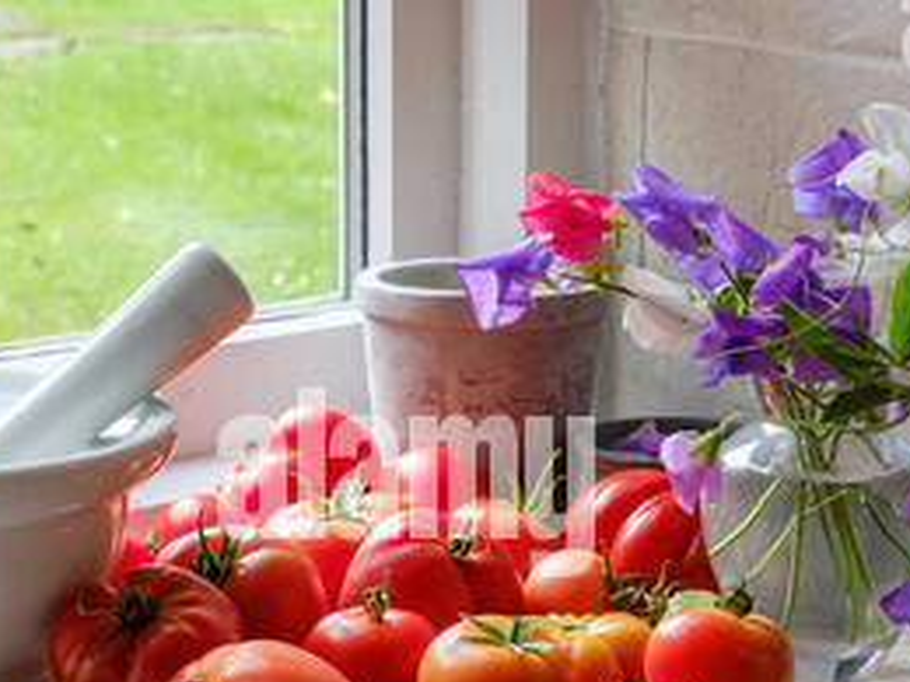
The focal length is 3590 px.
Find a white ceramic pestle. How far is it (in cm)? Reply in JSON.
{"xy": [117, 365], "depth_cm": 147.5}
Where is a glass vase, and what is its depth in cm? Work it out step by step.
Pixel: (817, 540)
Endpoints: (789, 428), (852, 680)
Span in pixels = √((852 - 789)² + (680 - 428)²) = 260 px
Real span ≈ 10.6 cm
Distance = focal length · real span / span in pixels = 3590 · 10.6 / 260 = 146.4 cm
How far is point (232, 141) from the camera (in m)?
1.75
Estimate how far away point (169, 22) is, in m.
1.71
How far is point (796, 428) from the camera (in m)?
1.45
